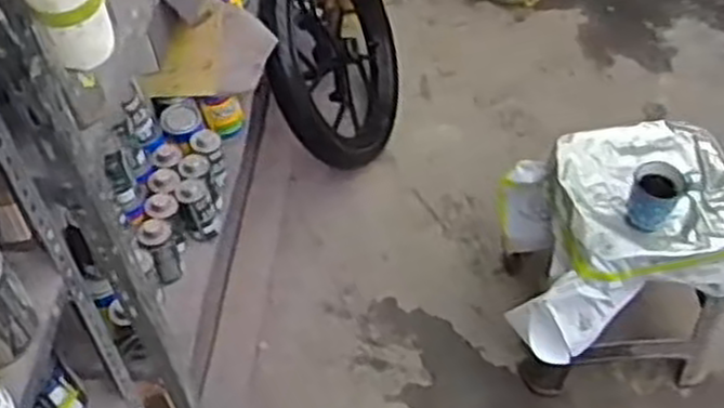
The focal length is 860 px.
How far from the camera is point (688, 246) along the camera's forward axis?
1.432 m

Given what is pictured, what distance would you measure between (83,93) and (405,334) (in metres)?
1.041

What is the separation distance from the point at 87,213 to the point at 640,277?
92.8 centimetres

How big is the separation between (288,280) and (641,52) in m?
1.179

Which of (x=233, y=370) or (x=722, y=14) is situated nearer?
(x=233, y=370)

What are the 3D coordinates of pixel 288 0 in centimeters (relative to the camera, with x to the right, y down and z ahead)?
(-15.1, -41.5, 175.8)

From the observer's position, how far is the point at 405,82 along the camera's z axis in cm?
233.7

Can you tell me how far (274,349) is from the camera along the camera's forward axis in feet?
5.885

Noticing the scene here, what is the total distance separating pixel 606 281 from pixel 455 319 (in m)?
0.458

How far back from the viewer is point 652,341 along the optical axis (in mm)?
1662

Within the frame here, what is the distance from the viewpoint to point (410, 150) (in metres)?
2.066

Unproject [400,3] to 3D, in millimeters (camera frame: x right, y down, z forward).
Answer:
(116, -599, 2581)

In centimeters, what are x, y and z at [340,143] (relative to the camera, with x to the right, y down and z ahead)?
(-4.7, -13.2, 187.3)

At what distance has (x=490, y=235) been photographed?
1.930 m

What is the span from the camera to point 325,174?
2.035m

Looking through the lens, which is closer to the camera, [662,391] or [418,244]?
[662,391]

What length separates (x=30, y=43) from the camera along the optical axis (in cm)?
78.4

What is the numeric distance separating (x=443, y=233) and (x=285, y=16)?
60.4 centimetres

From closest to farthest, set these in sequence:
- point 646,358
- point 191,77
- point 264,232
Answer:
point 191,77, point 646,358, point 264,232

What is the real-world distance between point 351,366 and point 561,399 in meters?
0.430

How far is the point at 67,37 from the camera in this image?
2.391 feet

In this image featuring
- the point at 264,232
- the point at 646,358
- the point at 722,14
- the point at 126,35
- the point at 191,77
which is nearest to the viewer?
the point at 126,35
